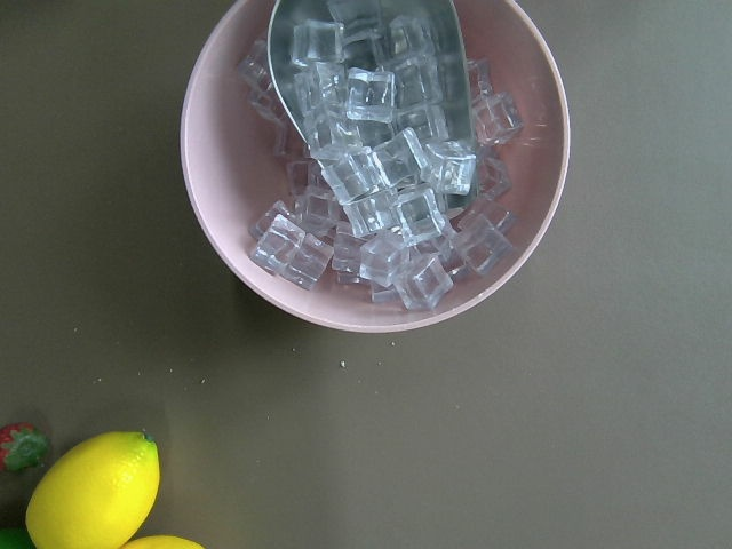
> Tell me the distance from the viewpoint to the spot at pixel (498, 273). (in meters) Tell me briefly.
Roughly 0.277 m.
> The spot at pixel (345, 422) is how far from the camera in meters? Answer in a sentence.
The spot at pixel (345, 422) sits about 0.369 m away.
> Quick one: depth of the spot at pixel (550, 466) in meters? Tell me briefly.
Roughly 0.366 m.
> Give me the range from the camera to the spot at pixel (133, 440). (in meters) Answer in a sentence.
It's roughly 0.336 m from the lens.
